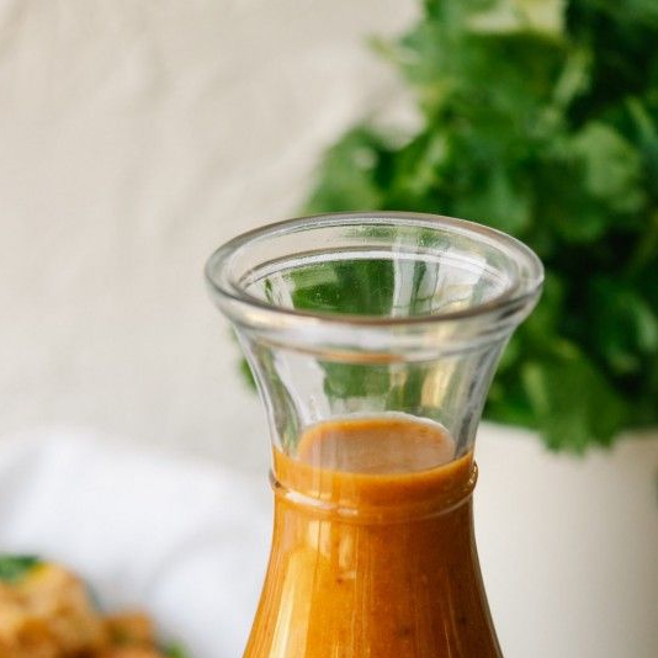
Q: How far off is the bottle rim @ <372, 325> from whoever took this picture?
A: Roughly 39.2cm.
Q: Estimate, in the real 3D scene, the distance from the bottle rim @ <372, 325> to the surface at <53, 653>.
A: Around 21.4cm.
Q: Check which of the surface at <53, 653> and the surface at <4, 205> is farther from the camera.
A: The surface at <4, 205> is further.
